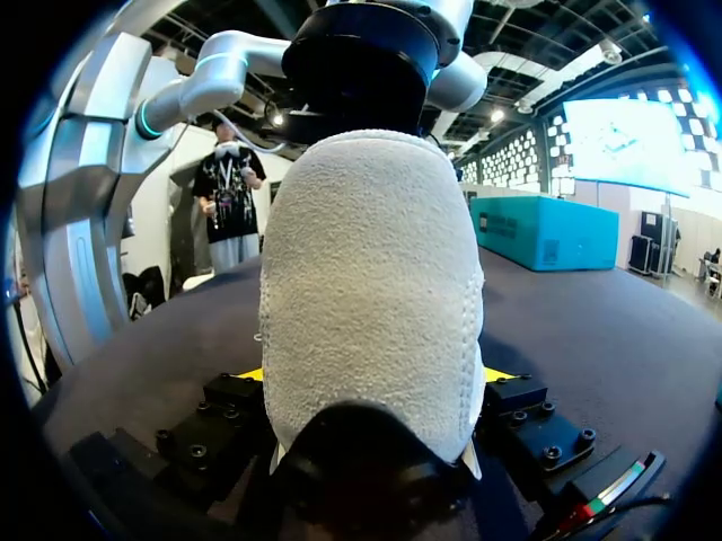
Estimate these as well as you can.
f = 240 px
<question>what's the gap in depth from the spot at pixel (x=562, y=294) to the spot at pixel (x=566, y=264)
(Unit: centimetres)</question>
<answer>10.2</answer>
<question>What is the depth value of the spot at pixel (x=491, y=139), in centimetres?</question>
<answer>554.8</answer>
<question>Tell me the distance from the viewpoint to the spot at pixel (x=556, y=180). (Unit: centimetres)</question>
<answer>413.8</answer>
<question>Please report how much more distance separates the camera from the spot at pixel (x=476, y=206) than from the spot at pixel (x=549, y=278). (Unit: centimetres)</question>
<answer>30.7</answer>
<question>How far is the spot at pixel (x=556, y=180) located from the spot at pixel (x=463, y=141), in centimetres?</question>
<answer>298.7</answer>
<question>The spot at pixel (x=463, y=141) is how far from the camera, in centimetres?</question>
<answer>584.9</answer>
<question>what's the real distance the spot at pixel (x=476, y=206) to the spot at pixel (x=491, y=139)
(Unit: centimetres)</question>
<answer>696.8</answer>
